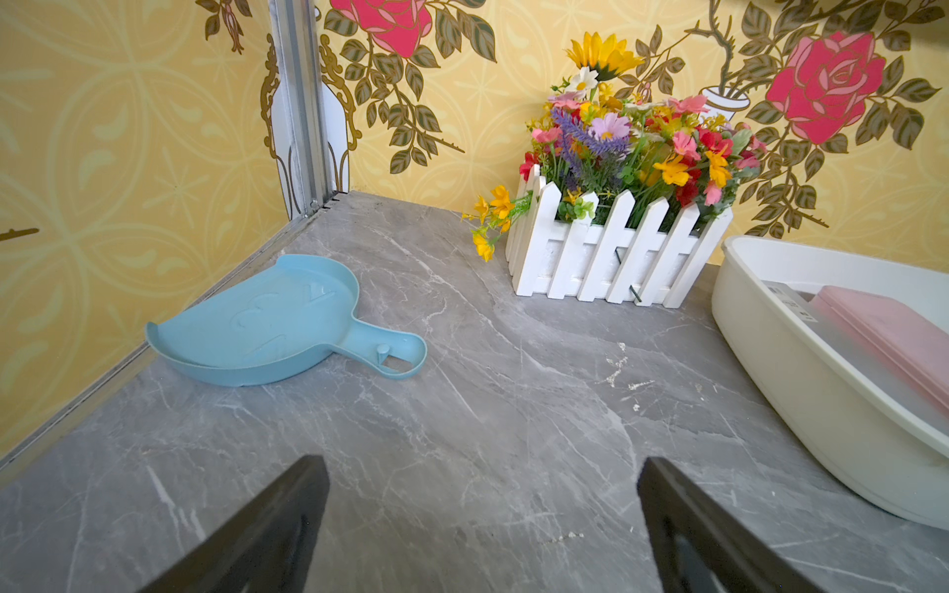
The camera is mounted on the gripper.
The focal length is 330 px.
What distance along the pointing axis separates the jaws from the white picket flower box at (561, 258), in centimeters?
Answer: Approx. 25.4cm.
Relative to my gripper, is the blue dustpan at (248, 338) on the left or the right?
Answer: Left.
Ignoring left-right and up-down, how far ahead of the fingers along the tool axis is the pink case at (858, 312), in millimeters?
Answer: Approx. 220mm.
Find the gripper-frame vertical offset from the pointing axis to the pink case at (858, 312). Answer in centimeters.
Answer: Down 8.1cm.
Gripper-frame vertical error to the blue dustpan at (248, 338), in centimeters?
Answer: Down 6.4cm.
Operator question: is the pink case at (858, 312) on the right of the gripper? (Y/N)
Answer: Y.
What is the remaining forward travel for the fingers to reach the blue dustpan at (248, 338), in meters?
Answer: Approx. 0.154m.
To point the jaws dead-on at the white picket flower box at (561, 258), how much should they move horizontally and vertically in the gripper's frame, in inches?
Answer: Right 3.4in, down 1.6in.
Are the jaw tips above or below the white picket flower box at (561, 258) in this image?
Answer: Below.
